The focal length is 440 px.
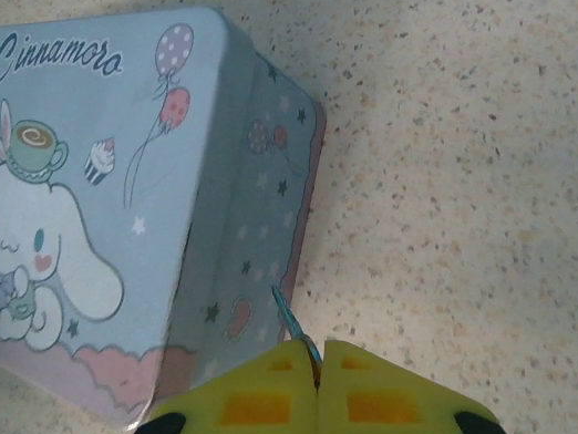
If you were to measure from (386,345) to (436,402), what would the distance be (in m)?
0.103

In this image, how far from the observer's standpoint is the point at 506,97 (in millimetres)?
155

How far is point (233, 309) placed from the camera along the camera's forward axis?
14.4 centimetres

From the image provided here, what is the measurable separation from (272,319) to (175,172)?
71 mm

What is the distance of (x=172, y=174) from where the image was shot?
12.8cm

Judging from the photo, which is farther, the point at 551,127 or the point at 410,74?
the point at 410,74

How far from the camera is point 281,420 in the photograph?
7.3 cm

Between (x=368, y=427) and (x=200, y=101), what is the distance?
9.9 cm

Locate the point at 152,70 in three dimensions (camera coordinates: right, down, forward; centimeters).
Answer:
(-4.3, -4.7, 13.8)

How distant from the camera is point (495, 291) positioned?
0.490 ft

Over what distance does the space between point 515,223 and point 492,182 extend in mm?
17

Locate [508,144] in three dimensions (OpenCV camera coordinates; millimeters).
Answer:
(80, -26, 153)

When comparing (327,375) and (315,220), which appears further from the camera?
(315,220)

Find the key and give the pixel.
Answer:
(291, 321)

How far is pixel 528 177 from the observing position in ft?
0.486

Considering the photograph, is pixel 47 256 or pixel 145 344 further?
pixel 47 256

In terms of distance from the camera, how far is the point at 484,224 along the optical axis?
0.504 ft

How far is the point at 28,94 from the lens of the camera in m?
0.171
